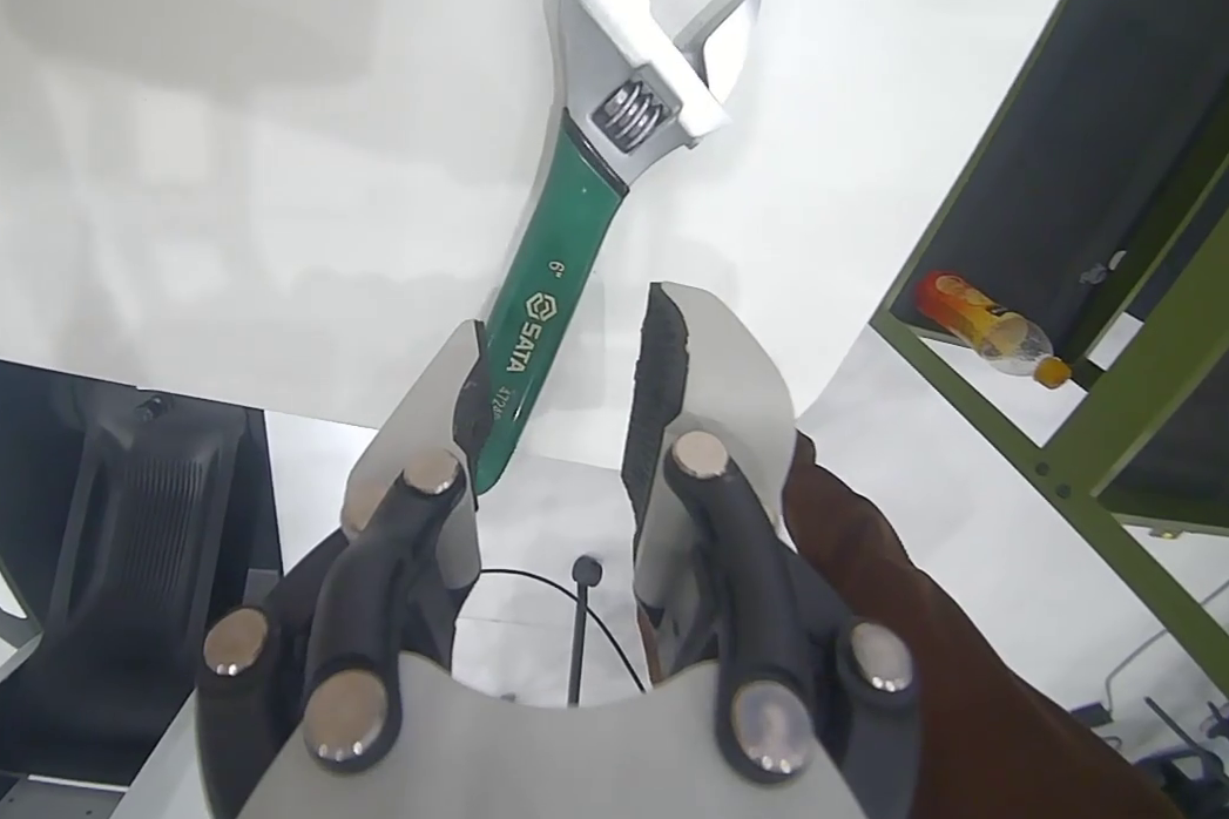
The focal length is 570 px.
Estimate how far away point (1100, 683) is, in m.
1.71
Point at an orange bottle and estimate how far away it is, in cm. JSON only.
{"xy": [993, 327], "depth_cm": 64.9}
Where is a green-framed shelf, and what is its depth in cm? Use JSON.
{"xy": [1167, 346], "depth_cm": 39.5}
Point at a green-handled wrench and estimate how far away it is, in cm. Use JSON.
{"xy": [595, 184], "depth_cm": 12.2}
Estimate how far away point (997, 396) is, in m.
1.00
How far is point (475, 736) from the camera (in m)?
0.06
